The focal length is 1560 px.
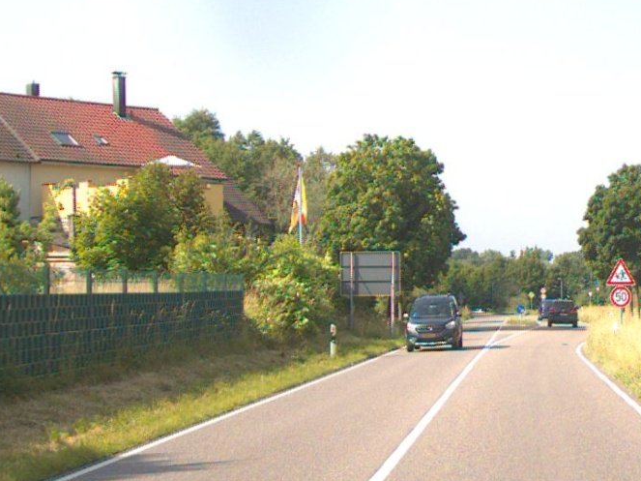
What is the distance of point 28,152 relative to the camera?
78552mm

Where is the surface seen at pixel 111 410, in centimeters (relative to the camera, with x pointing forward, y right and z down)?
(2316, -299, 236)

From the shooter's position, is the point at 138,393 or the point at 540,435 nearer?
the point at 540,435

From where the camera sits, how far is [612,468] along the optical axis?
14499mm

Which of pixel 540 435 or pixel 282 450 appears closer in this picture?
pixel 282 450

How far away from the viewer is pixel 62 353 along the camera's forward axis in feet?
85.1

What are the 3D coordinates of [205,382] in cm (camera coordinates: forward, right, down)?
(3005, -215, 257)

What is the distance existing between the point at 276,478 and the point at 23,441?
18.8 ft

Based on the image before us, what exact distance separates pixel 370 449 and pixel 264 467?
180 centimetres

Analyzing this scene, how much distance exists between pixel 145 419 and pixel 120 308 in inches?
356

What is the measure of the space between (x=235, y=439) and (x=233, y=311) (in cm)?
2234

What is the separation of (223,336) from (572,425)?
60.4 feet

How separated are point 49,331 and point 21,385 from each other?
7.42ft

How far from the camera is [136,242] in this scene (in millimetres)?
55087

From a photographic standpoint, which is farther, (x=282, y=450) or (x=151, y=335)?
(x=151, y=335)

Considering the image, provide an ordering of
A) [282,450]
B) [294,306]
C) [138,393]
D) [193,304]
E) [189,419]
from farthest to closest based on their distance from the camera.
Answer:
[294,306] → [193,304] → [138,393] → [189,419] → [282,450]

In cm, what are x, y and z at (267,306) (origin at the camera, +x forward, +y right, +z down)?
(4599, -151, 183)

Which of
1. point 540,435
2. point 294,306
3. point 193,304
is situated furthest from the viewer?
point 294,306

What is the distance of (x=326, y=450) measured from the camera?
16678 mm

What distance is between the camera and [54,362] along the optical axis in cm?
2538

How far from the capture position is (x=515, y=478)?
44.9ft

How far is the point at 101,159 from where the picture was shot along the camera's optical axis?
8075 centimetres

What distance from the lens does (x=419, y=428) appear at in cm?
1918
